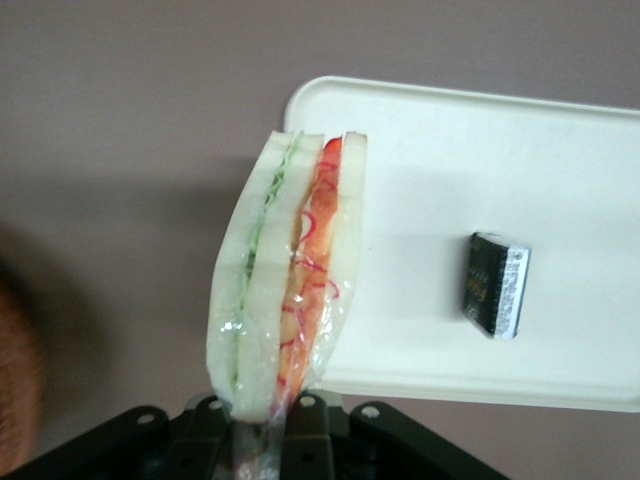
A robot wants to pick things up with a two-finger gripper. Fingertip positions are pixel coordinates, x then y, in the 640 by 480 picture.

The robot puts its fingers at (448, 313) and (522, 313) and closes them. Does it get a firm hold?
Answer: Yes

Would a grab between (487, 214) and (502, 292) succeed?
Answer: No

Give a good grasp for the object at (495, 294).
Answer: [[452, 285], [528, 280]]

